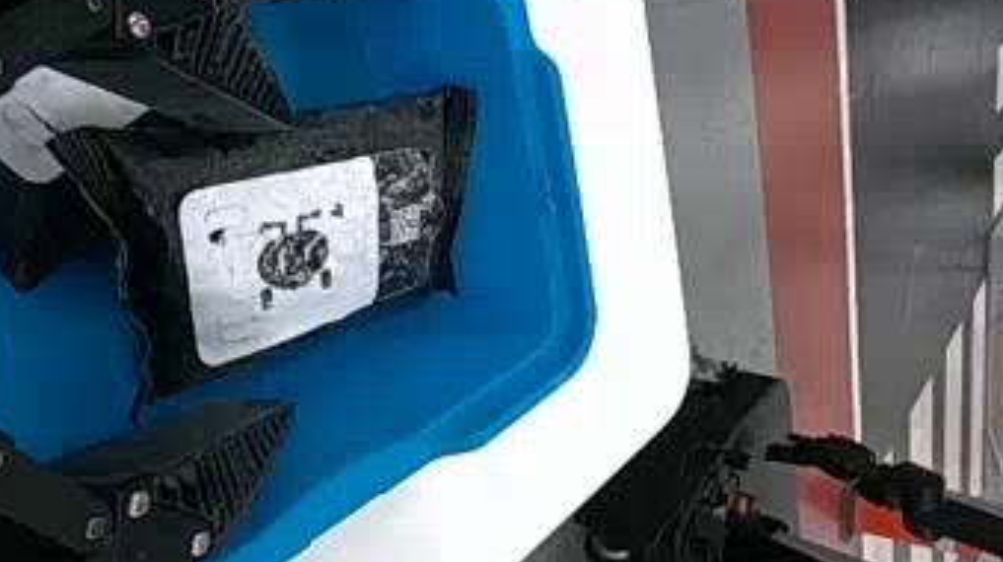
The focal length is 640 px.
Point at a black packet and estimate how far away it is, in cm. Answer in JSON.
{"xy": [223, 255], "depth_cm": 18.0}
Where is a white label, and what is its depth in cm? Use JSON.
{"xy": [54, 105], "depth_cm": 16.0}
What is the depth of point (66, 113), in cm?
16.3
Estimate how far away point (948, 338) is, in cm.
429.4
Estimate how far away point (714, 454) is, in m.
1.41
